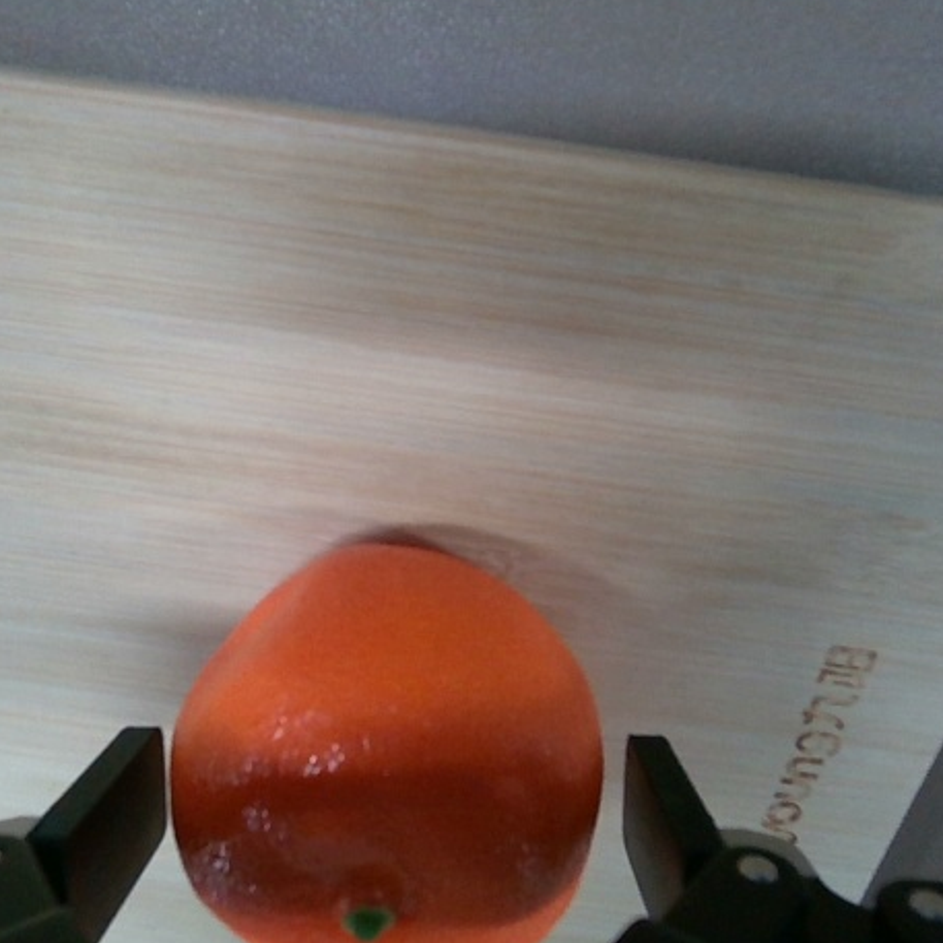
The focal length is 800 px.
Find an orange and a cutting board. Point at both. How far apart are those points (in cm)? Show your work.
Orange: pixel (386, 766), depth ≈ 11.6 cm
Cutting board: pixel (124, 349), depth ≈ 14.4 cm
Offset across the image ≈ 8.2 cm
Depth offset = 14.4 − 11.6 = 2.8 cm
Total distance = √(offset across the image² + depth offset²) = √(8.2² + 2.8²) = 8.7 cm
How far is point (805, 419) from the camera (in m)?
0.143
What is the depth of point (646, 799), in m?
0.133
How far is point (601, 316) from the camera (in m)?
0.137
